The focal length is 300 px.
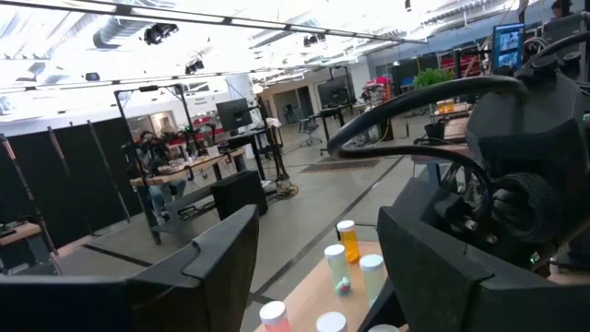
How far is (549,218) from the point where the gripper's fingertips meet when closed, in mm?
156

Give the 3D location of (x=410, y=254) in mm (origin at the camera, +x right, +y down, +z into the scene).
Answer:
(32, 24, 84)

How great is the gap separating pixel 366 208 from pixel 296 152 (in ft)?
10.590

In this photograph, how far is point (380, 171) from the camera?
4298 millimetres

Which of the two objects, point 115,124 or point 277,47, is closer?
point 115,124

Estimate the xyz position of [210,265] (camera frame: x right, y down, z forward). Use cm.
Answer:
(-1.8, 2.0, 6.3)

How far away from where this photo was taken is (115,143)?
15.122 feet

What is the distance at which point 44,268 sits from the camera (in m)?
2.321

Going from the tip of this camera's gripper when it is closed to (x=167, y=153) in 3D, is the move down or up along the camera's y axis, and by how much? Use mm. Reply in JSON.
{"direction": "up", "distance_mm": 189}

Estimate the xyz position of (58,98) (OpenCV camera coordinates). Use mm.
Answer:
(-3669, -1081, 4544)

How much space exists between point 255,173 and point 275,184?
3.093 ft

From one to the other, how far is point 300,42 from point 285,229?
3625 millimetres

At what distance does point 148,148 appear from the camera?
132.01 inches

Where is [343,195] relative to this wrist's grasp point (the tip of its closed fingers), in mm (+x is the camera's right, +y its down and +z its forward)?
(577, 317, 3670)

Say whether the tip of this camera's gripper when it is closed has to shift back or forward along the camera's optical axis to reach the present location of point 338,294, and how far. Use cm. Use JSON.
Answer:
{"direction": "forward", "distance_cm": 27.4}

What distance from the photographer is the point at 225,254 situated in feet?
0.225

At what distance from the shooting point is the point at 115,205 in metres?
4.585

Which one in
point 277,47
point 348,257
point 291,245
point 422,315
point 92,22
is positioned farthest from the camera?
point 277,47

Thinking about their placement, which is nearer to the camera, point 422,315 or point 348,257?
point 422,315

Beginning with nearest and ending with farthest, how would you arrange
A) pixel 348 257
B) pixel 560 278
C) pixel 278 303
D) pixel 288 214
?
pixel 278 303, pixel 348 257, pixel 560 278, pixel 288 214

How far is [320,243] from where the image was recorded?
8.831 ft

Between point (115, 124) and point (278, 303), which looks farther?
point (115, 124)

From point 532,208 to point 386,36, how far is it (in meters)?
5.597

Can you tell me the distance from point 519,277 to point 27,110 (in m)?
5.953

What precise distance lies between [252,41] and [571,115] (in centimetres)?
560.0

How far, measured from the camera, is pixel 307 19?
508.5cm

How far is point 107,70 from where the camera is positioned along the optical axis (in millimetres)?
4775
